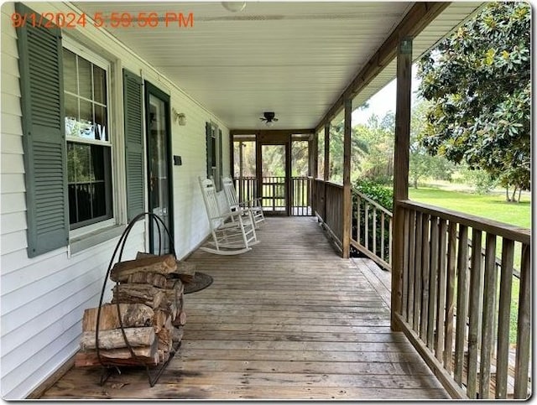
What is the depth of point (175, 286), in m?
2.54
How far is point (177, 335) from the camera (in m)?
2.46
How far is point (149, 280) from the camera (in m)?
2.29
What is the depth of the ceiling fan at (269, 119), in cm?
694.5
